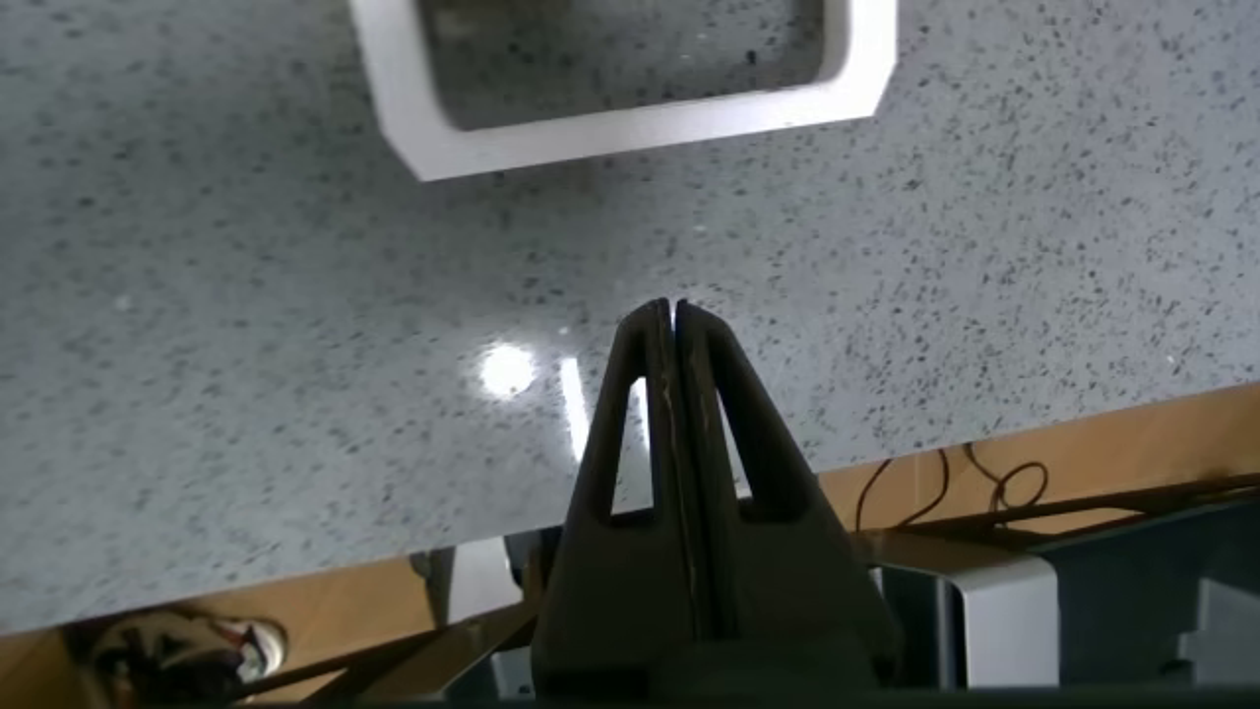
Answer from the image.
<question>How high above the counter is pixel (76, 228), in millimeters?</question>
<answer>0 millimeters.</answer>
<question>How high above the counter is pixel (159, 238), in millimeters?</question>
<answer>0 millimeters.</answer>
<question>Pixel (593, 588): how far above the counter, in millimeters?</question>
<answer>148 millimeters.</answer>
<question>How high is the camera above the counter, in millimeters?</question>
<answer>218 millimeters.</answer>
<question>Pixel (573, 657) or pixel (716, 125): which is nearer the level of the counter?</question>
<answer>Pixel (716, 125).</answer>
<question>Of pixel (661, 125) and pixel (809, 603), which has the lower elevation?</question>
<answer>Pixel (661, 125).</answer>
